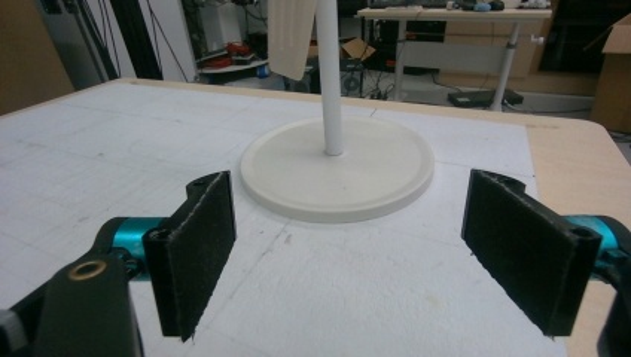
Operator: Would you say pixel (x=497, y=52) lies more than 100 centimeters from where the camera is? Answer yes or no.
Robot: Yes
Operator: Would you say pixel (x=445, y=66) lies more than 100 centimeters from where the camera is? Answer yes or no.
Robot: Yes
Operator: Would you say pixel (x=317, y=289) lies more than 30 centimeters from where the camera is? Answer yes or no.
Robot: No
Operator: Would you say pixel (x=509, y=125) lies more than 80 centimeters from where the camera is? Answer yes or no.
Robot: No
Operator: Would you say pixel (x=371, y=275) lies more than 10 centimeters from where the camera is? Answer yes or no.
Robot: Yes
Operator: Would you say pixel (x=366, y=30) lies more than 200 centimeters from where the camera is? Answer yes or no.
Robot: Yes
